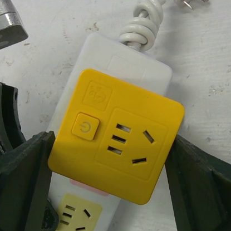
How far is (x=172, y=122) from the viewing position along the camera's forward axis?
124 mm

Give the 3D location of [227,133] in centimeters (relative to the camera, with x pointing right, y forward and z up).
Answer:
(9.5, 20.5, -1.5)

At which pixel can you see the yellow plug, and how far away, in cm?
(117, 136), 12.3 cm

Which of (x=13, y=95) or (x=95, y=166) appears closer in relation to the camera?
(x=95, y=166)

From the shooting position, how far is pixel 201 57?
0.235 metres

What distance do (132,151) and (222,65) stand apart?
5.86 inches

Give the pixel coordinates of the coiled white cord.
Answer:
(147, 17)

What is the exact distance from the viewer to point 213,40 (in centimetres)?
23.4

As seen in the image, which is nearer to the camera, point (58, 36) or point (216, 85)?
point (216, 85)

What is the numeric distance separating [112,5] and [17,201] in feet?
0.924

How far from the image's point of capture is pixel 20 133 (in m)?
0.215

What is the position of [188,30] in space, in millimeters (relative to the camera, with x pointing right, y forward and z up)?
(76, 250, 89)

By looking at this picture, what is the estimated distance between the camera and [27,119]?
325 millimetres

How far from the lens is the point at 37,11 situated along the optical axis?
0.387 meters

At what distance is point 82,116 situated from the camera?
0.122 m

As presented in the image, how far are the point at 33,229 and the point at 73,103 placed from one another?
0.205 ft

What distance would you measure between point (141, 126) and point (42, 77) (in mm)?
248

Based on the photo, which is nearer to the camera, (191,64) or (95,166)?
(95,166)

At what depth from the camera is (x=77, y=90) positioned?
12.4 cm
